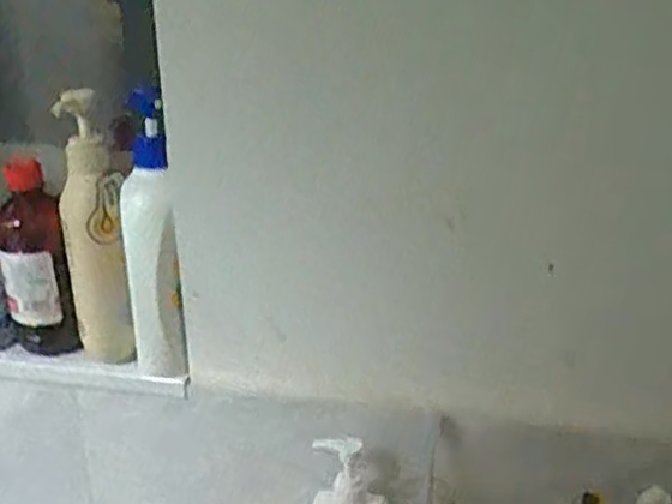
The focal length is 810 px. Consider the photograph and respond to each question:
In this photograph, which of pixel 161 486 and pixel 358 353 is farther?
pixel 161 486

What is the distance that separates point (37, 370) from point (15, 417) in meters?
0.071

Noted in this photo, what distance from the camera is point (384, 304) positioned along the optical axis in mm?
633

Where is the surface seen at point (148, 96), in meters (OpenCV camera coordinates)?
(-0.152, -0.126, 0.664)

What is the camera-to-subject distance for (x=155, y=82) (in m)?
0.644

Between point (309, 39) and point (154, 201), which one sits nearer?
point (309, 39)

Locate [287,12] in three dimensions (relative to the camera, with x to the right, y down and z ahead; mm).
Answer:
(-28, -138, 468)

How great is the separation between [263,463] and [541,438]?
0.240 metres

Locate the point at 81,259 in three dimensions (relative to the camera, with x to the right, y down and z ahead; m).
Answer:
(-0.221, 0.007, 0.712)

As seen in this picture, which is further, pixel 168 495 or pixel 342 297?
pixel 168 495

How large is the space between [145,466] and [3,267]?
0.225 meters

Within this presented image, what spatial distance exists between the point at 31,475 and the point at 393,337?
0.418 metres

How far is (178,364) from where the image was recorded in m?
0.720

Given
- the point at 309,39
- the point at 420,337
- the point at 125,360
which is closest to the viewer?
the point at 309,39

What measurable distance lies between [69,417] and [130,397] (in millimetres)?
76

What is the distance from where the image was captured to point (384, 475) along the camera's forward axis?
0.697 meters

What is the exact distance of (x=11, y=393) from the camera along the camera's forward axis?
78.2 cm

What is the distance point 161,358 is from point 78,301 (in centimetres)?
9.3

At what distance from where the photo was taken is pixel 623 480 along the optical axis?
66.3 centimetres

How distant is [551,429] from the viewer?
65.6 centimetres

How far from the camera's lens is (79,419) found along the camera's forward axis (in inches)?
30.33

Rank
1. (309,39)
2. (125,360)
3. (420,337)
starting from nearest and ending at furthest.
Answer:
(309,39) < (420,337) < (125,360)

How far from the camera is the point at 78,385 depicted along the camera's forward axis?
29.63 inches
